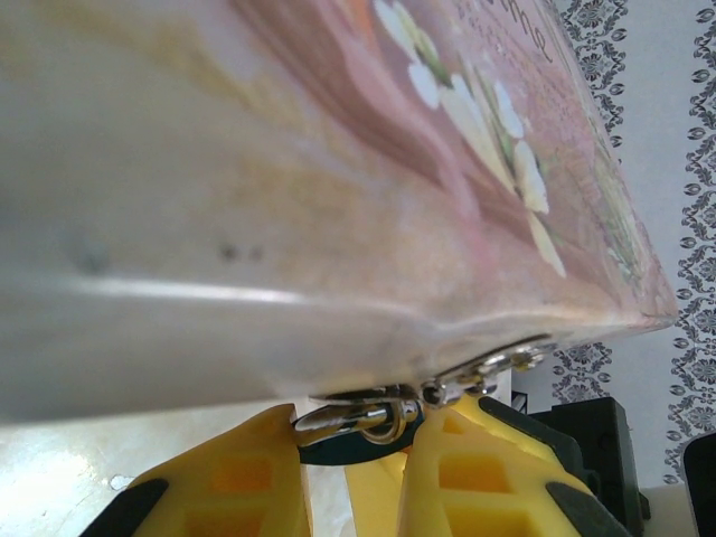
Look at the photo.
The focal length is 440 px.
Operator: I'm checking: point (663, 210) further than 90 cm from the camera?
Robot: nope
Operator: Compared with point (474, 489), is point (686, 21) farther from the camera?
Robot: yep
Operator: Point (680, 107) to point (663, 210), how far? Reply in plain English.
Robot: Approximately 11.2 cm.
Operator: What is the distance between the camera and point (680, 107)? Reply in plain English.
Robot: 47.9 cm from the camera.
